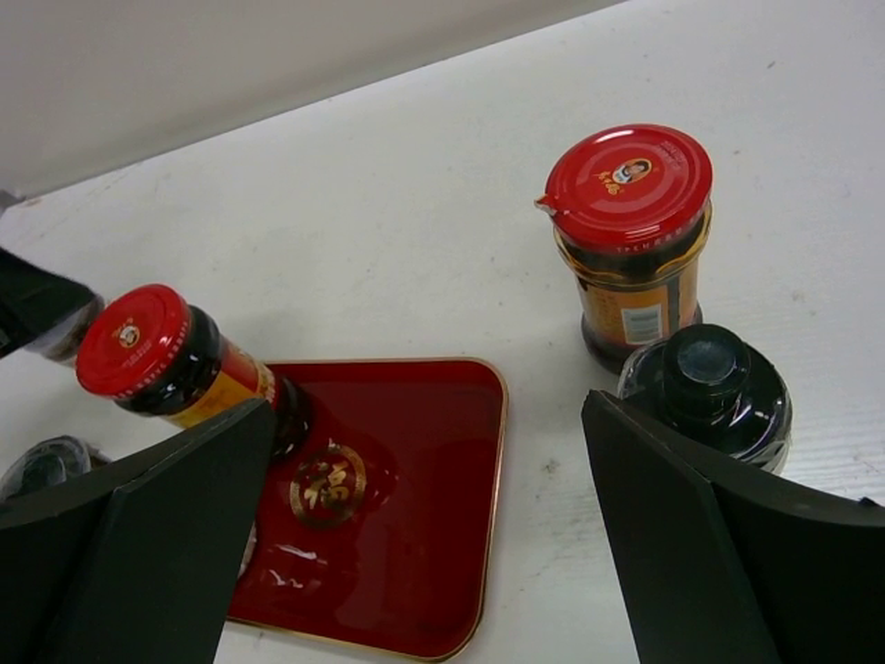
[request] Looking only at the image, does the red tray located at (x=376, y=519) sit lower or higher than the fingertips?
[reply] Lower
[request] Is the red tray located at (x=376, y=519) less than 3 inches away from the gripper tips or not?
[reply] No
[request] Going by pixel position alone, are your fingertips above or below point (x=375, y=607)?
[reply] Above
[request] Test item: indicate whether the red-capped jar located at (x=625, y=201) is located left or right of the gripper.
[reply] Right
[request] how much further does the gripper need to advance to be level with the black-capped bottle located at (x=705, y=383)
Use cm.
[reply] 1.3 centimetres
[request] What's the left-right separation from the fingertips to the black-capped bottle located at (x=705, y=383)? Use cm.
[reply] 8.4 centimetres to the right
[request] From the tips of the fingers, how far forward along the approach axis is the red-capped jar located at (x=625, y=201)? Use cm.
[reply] 9.7 centimetres
